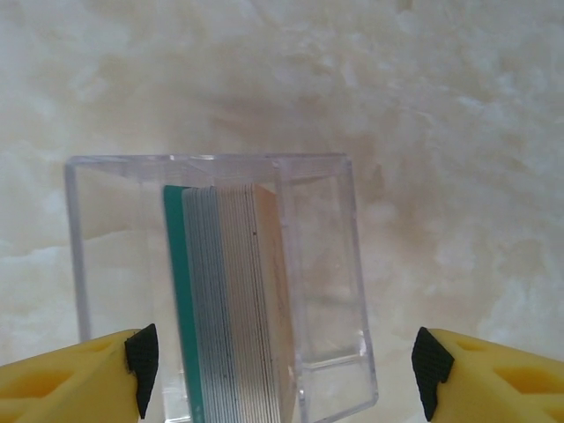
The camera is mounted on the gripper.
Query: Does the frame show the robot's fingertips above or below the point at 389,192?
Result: In the frame, the robot's fingertips are below the point at 389,192.
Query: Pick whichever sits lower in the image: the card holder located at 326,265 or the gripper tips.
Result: The gripper tips are lower in the image.
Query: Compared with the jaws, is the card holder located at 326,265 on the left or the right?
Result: Right, I think.
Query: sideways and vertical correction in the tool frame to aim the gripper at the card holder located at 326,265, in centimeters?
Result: Go 2.3 centimeters to the right and 3.2 centimeters down.
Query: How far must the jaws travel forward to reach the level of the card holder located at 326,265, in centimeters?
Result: About 8.6 centimeters.
